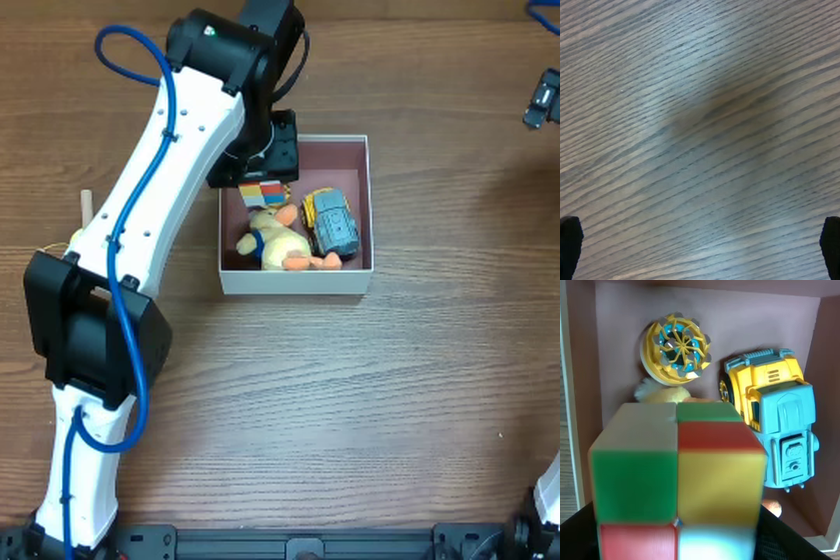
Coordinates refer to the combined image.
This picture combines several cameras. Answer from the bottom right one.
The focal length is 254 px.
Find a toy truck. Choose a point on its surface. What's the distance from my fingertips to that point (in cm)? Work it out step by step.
Where the fingertips would meet: at (674, 510), depth ≈ 9.5 cm
Toy truck: at (774, 416), depth ≈ 17.4 cm
Ahead = object depth - fingertip depth = 17.4 - 9.5 = 7.9 cm
Right of the fingertips ≈ 6.8 cm
Down from the fingertips ≈ -3.7 cm
Straight-line distance = √(ahead² + right² + down²) = √(7.9² + 6.8² + (-3.7)²) = 11.1 cm
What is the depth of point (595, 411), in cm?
19.8
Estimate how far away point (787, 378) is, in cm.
18.5
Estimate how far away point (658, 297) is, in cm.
20.0
